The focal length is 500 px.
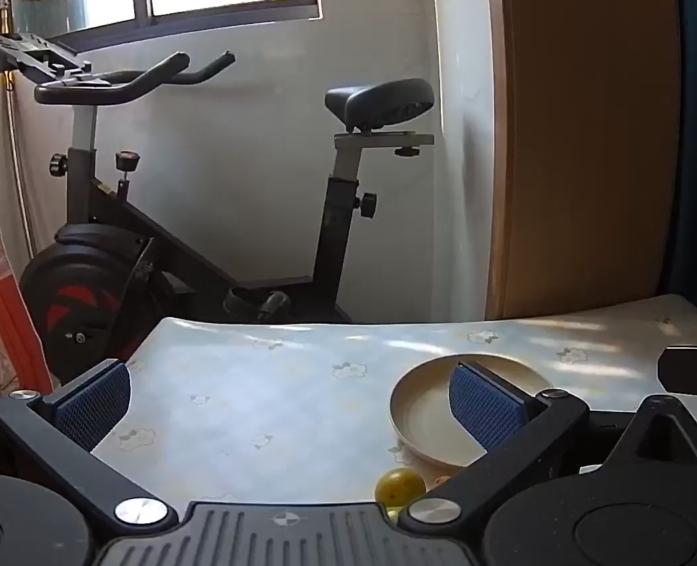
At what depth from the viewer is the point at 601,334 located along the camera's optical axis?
2.245 ft

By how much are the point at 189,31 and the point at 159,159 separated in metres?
0.357

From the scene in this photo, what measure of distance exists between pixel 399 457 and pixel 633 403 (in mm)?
304

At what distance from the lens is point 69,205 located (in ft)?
3.297

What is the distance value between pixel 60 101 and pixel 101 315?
561 mm

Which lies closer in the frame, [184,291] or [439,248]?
[184,291]

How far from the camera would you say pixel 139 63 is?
1.131 m

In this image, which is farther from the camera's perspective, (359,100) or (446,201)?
(446,201)

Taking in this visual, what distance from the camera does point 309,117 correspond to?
1217 millimetres

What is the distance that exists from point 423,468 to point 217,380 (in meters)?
0.298

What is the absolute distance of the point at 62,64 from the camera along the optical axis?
90.2cm

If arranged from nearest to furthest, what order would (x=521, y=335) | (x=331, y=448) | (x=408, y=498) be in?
1. (x=408, y=498)
2. (x=331, y=448)
3. (x=521, y=335)

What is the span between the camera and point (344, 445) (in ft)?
1.730

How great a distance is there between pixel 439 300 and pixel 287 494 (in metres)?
0.956

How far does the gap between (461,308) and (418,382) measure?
52.3 cm

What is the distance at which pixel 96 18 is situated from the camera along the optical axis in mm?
1193

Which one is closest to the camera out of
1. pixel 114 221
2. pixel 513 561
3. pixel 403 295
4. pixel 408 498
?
pixel 513 561

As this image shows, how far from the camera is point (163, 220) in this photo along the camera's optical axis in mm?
1322

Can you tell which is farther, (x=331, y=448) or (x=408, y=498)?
(x=331, y=448)

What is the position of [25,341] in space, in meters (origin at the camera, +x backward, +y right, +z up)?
(-0.816, -0.616, -0.125)

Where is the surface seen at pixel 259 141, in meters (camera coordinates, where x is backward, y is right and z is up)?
(-1.241, -0.228, 0.366)

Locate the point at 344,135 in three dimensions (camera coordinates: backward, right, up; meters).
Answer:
(-0.964, -0.005, 0.291)

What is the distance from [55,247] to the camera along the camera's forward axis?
1036mm
